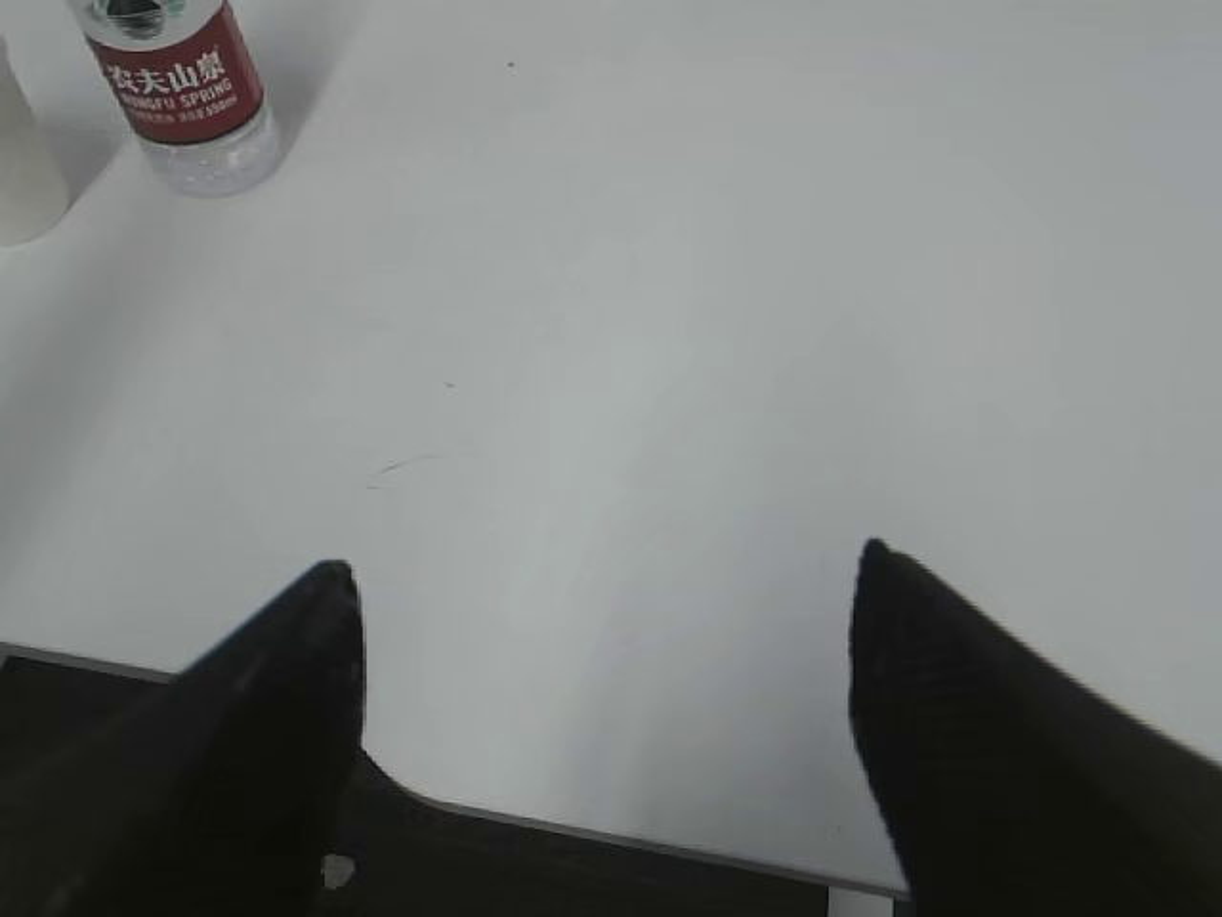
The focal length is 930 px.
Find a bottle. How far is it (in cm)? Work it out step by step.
Pixel: (182, 86)
Edge pixels: (122, 111), (249, 52)
Size in pixels = sqrt((249 - 122)^2 + (111 - 52)^2) = 140 px
Physical size: about 6.2 cm
Distance from the camera = focal length * physical size / size in pixels = 930 * 6.2 / 140 = 41.2 cm
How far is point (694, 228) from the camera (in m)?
0.46
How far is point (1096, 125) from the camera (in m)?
0.50
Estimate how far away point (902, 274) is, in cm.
44.1
